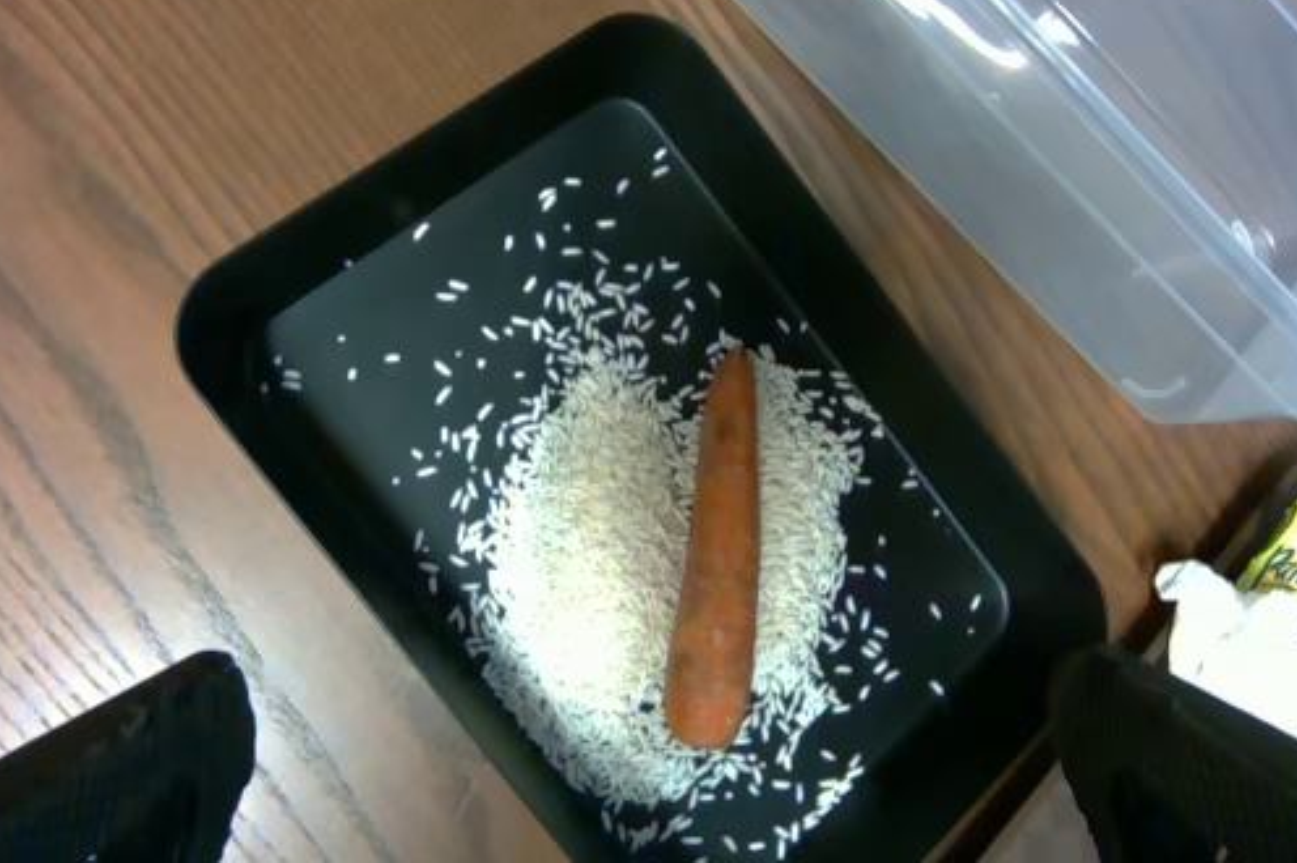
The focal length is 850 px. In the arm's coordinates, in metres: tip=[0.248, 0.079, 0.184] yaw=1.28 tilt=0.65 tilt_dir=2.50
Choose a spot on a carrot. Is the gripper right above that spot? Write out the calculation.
Carrot: pixel (712, 644)
Spot straight below the gripper: (495, 577)
Offset right in the image ≈ 0.064 m
Offset up in the image ≈ -0.019 m
Image right, in the arm's axes = (cos(yaw), sin(yaw)) = (cos(1.28), sin(1.28)) = (0.287, 0.958)
Image up, in the arm's axes = (-sin(yaw), cos(yaw)) = (-0.958, 0.287)
Move = offset right × image right + offset up × image up = 0.064 × (0.287, 0.958) + (-0.019) × (-0.958, 0.287) = (0.037, 0.056) m
Goal = tip + move = (0.248, 0.079) + (0.037, 0.056) = (0.285, 0.135) m
Distance to move = √(0.037² + 0.056²) = 0.067 m
Lined up (within 0.02 m)? 0.067 ≥ 0.02, so no
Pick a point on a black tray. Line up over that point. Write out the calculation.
Black tray: pixel (626, 95)
Spot straight below the gripper: (495, 577)
Offset right in the image ≈ 0.039 m
Offset up in the image ≈ 0.168 m
Image right, in the arm's axes = (cos(yaw), sin(yaw)) = (cos(1.28), sin(1.28)) = (0.287, 0.958)
Image up, in the arm's axes = (-sin(yaw), cos(yaw)) = (-0.958, 0.287)
Move = offset right × image right + offset up × image up = 0.039 × (0.287, 0.958) + 0.168 × (-0.958, 0.287) = (-0.150, 0.086) m
Goal = tip + move = (0.248, 0.079) + (-0.150, 0.086) = (0.098, 0.165) m
Distance to move = √((-0.150)² + 0.086²) = 0.173 m
Lined up before the move (within 0.02 m)? 0.173 ≥ 0.02, so no
